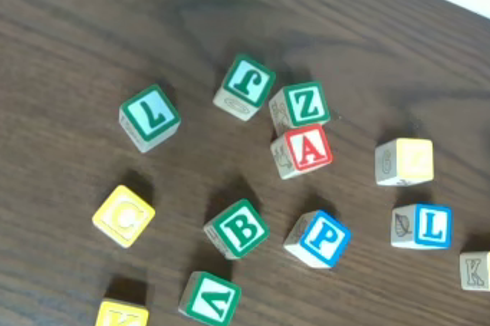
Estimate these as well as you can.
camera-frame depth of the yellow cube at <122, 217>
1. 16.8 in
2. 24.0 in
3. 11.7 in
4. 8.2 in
3. 11.7 in
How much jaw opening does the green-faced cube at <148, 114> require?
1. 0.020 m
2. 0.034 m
2. 0.034 m
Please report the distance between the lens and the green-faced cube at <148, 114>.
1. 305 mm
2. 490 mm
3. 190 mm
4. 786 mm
1. 305 mm
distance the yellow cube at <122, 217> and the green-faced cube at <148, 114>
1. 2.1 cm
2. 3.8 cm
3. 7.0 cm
3. 7.0 cm
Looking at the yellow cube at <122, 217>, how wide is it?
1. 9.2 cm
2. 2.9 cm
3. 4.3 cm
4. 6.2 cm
2. 2.9 cm
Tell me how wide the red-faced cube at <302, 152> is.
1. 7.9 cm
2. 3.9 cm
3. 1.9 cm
2. 3.9 cm
